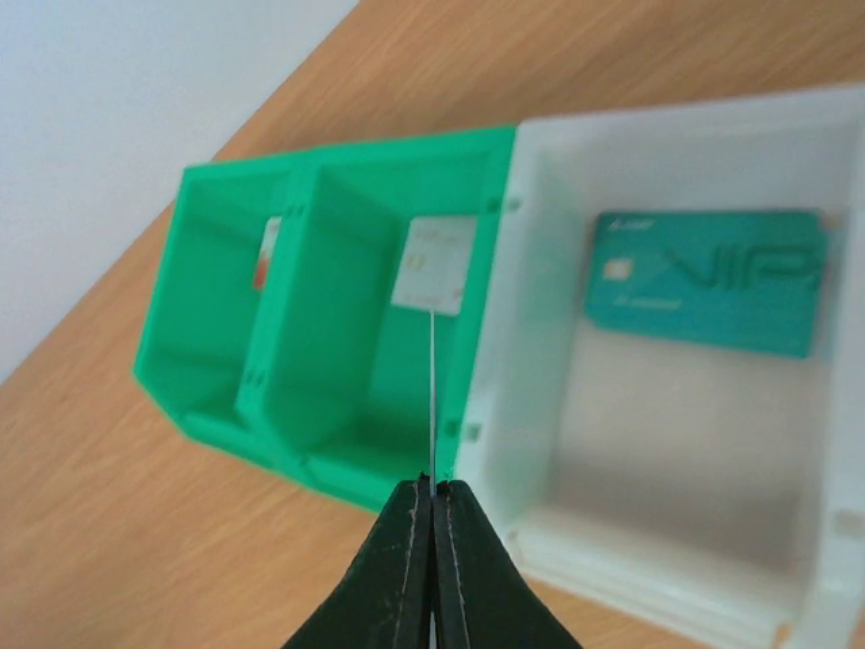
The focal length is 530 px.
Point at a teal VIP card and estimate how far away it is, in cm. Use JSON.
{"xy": [712, 277], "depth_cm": 22.4}
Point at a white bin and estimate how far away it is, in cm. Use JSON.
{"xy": [677, 483], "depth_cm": 22.3}
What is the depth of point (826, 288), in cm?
20.3
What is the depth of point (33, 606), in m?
0.492
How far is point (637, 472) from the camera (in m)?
0.232
